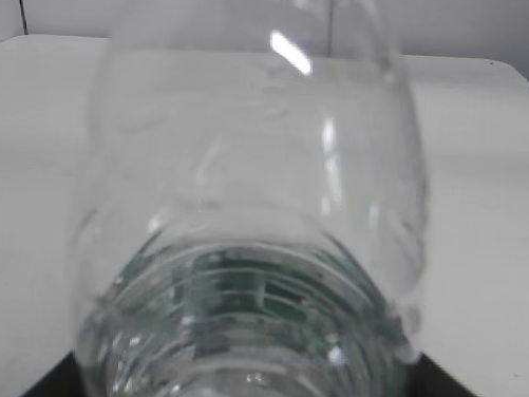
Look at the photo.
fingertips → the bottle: 19.2 cm
